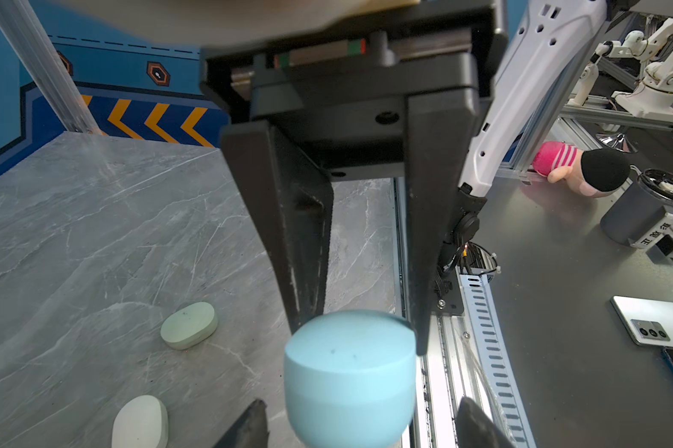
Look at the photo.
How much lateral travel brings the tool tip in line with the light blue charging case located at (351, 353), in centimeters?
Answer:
left 0.2 cm
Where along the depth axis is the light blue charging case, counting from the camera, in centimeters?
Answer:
8.1 cm
